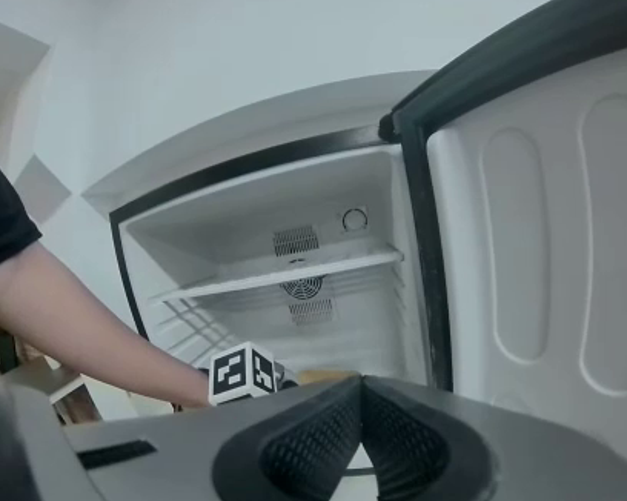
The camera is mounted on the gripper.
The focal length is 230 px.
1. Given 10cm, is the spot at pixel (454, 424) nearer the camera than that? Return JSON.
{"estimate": true}
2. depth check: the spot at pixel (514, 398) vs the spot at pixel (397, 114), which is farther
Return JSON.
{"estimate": "spot at pixel (397, 114)"}
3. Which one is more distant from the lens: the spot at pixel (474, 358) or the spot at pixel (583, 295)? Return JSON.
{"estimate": "spot at pixel (474, 358)"}
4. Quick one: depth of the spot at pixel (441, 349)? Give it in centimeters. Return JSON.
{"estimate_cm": 16.2}
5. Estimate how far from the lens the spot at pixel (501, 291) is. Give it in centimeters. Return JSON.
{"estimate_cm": 11.5}
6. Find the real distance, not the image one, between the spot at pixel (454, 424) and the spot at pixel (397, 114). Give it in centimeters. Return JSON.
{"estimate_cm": 20.5}
